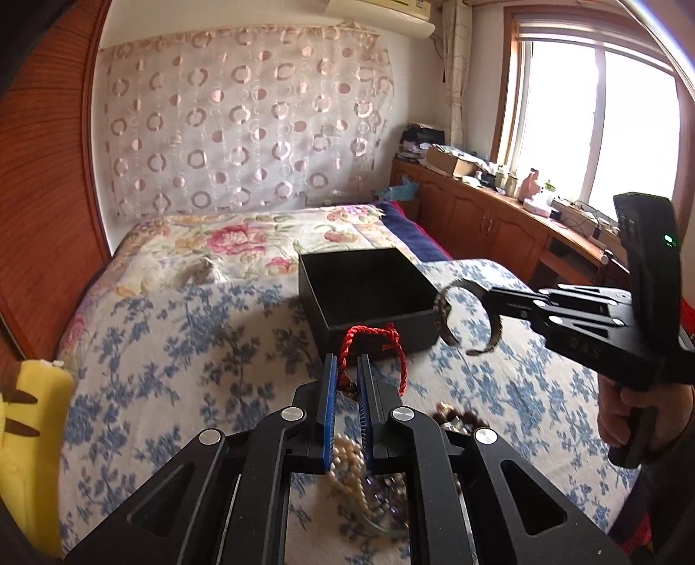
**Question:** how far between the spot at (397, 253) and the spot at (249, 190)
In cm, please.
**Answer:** about 186.4cm

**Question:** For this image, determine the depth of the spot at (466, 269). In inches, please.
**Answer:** about 17.2in

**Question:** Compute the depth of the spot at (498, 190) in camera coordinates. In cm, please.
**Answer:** about 148.5cm

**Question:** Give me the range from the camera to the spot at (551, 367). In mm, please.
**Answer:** about 261mm

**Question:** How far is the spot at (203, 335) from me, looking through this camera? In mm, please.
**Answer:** about 259mm

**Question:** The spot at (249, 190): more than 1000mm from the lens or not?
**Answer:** yes

